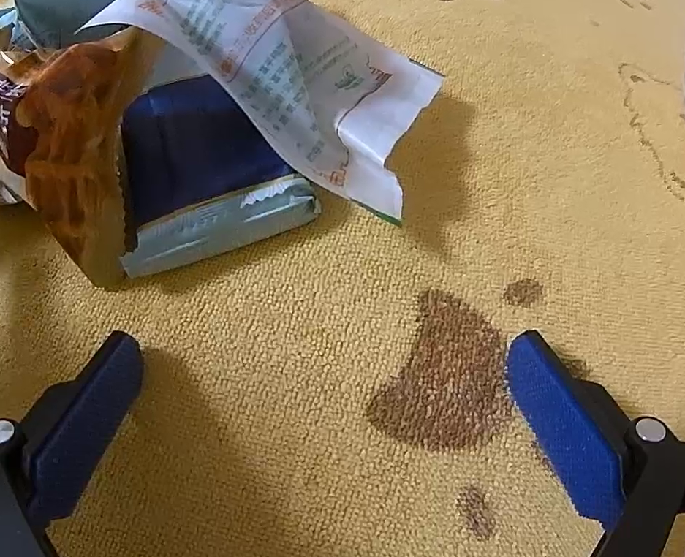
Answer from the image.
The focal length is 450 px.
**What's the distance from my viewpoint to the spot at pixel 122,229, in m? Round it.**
0.12 m.

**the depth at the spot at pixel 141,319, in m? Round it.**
Roughly 0.12 m.

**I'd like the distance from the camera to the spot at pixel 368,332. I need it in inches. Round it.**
Roughly 5 in from the viewpoint.

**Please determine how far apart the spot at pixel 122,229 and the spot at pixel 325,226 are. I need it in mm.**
Somewhere around 60 mm.

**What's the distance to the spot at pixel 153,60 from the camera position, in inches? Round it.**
Roughly 4 in.

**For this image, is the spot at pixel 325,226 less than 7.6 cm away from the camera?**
No

